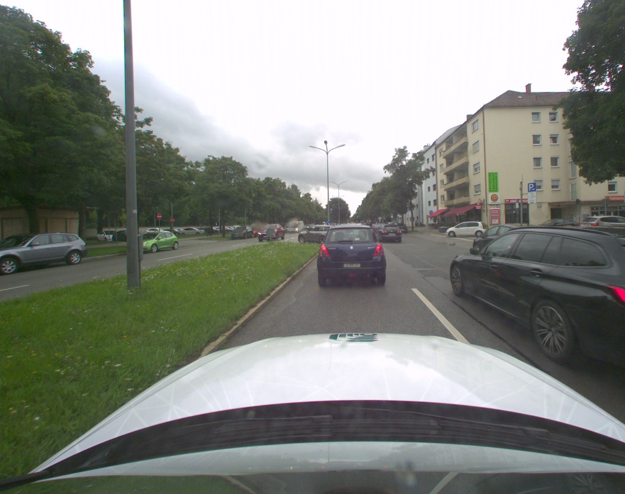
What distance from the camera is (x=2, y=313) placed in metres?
5.36

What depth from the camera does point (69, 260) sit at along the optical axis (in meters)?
16.1

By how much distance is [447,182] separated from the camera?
46194 mm

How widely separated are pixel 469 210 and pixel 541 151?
35.8ft

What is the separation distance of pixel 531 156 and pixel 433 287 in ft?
118

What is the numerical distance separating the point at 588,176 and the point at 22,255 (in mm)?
30415

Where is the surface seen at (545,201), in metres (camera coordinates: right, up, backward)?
(27.86, 5.28, -31.52)

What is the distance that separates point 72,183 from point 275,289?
1977 centimetres

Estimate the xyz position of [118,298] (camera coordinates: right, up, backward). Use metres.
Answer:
(-3.33, -0.86, -5.70)

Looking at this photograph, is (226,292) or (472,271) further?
(226,292)

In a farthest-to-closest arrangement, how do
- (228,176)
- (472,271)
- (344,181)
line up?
(344,181)
(228,176)
(472,271)

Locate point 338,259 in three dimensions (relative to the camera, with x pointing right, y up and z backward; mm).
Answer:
(649, -280, -6911)

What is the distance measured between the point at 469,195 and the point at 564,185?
10686mm

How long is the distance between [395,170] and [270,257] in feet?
104

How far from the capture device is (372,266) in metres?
6.68

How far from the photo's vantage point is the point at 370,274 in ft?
22.5

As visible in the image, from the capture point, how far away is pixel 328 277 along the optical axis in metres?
6.94

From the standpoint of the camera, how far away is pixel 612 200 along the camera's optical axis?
28.9 metres

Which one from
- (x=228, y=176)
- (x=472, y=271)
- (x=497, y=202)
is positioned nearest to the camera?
(x=472, y=271)

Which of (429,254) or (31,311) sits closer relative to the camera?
(31,311)

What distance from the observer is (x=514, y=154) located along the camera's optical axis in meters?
31.6

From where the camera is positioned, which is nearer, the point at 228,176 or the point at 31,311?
the point at 31,311

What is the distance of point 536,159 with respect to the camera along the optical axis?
31540 mm
